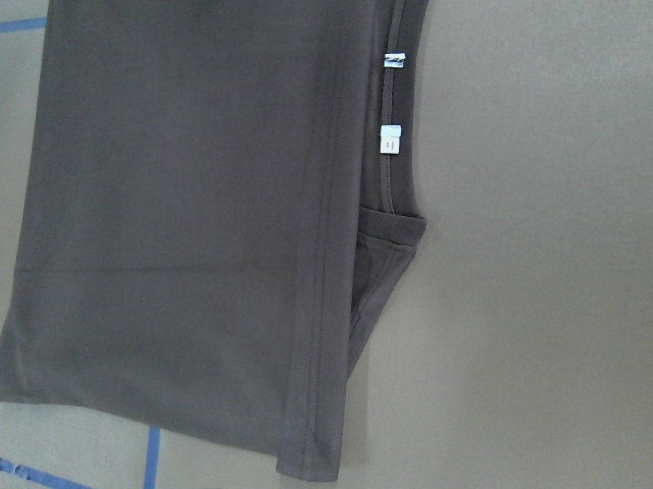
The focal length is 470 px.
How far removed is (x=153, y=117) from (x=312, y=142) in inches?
5.55

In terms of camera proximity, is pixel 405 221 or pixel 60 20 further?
pixel 60 20

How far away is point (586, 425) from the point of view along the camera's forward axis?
261 millimetres

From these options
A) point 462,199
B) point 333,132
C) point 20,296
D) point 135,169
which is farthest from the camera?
point 20,296

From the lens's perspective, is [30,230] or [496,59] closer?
[496,59]

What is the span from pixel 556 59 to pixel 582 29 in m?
0.022

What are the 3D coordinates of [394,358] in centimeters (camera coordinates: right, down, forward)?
(4.2, 7.3, 29.8)

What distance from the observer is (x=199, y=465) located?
338mm

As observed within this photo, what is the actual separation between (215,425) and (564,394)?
0.227 meters

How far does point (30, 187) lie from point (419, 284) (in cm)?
34.8

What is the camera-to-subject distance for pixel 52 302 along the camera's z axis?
39.1 centimetres

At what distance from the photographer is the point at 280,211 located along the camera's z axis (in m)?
0.330

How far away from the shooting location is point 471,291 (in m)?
0.286

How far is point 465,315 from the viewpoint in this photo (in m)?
0.286

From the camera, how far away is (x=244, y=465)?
12.84 inches

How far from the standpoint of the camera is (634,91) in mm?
267

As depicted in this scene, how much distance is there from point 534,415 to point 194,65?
33.9 centimetres

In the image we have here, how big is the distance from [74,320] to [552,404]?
351 mm

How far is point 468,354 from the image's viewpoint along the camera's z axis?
28.4 cm

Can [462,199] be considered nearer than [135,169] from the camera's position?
Yes

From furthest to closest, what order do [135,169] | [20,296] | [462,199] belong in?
[20,296]
[135,169]
[462,199]

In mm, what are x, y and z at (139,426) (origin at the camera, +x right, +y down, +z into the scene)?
(-143, 139, 357)

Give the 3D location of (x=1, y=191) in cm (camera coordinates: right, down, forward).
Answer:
(-29.7, -4.7, 42.8)
